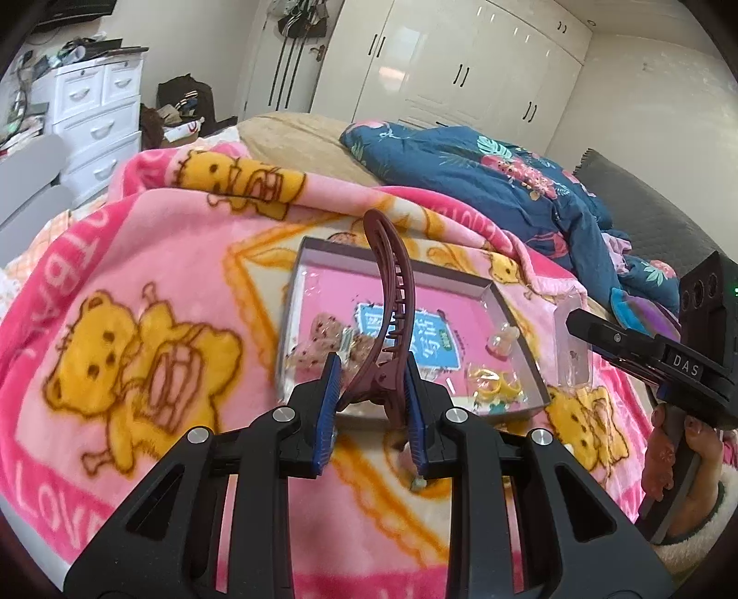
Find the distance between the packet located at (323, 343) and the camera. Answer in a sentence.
The packet located at (323, 343) has a depth from the camera of 10.0 inches.
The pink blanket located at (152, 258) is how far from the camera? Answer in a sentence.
The pink blanket located at (152, 258) has a depth from the camera of 10.9 inches.
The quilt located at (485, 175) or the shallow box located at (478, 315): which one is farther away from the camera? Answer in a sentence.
In terms of distance to the camera, between the quilt located at (485, 175) and the shallow box located at (478, 315) the larger belongs to the quilt.
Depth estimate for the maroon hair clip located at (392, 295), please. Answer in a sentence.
Along the camera's viewing axis, the maroon hair clip located at (392, 295) is 4.6 inches out.
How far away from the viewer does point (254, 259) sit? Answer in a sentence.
The camera's distance to point (254, 259) comes out to 13.5 inches.
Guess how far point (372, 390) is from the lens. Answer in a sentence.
The camera is separated from point (372, 390) by 3.8 inches.
